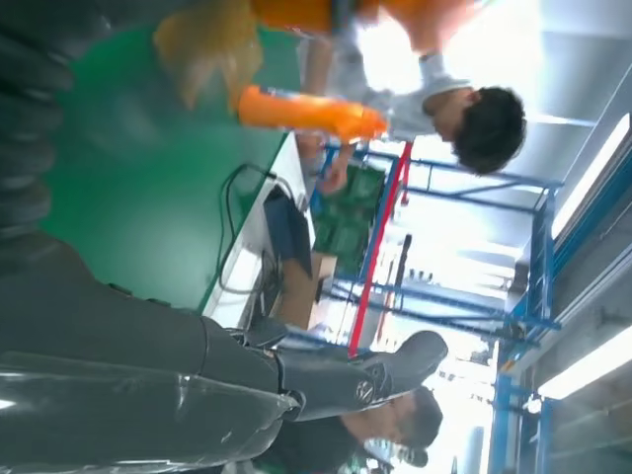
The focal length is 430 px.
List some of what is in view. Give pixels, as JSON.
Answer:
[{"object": "green mat", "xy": [149, 168]}]

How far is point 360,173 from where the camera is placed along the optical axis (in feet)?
10.007

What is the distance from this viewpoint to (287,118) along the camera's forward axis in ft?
2.632

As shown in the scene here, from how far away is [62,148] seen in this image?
1.549ft

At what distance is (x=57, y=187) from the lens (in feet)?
1.549
